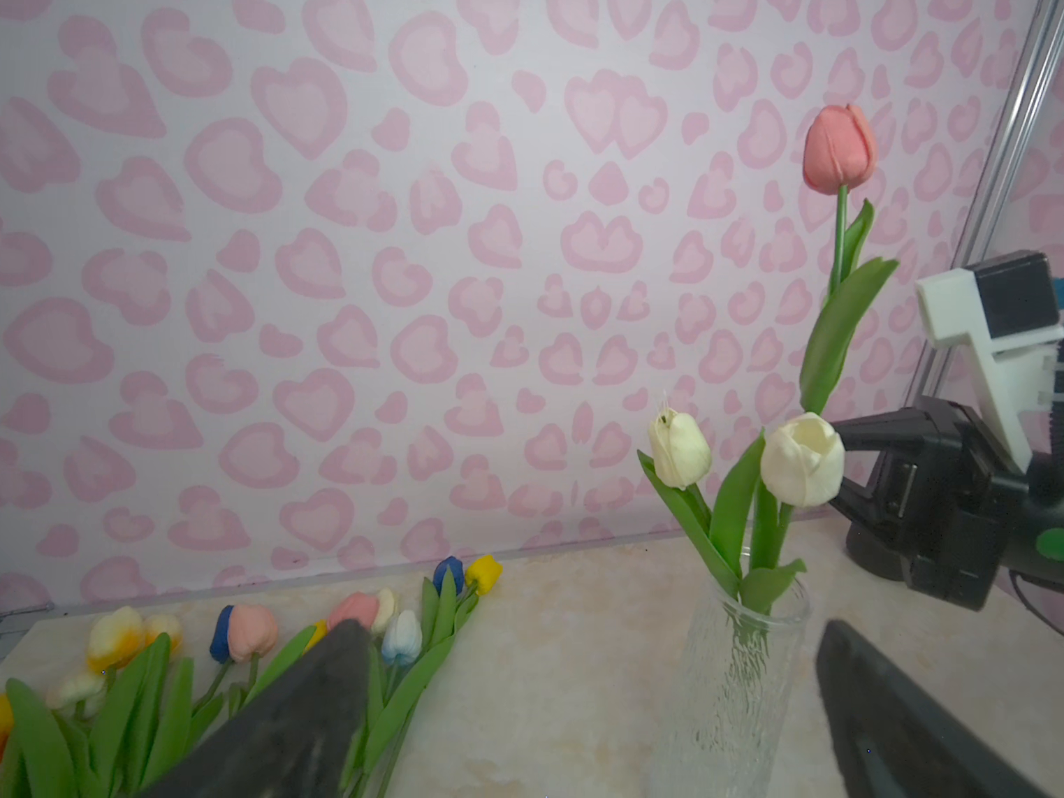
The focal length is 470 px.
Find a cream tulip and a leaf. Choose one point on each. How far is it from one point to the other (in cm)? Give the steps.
Cream tulip: pixel (803, 453), depth: about 20.5 cm
Leaf: pixel (840, 316), depth: about 21.5 cm
Difference in the image plane: about 6.1 cm
Depth difference = 21.5 - 20.5 = 1.0 cm
Total distance = sqrt(difference in the image plane^2 + depth difference^2) = sqrt(6.1^2 + 1.0^2) = 6.2 cm
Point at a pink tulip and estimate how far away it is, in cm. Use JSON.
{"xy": [840, 141], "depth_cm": 24.9}
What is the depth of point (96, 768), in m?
0.316
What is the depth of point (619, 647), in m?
0.489
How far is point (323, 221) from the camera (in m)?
0.449
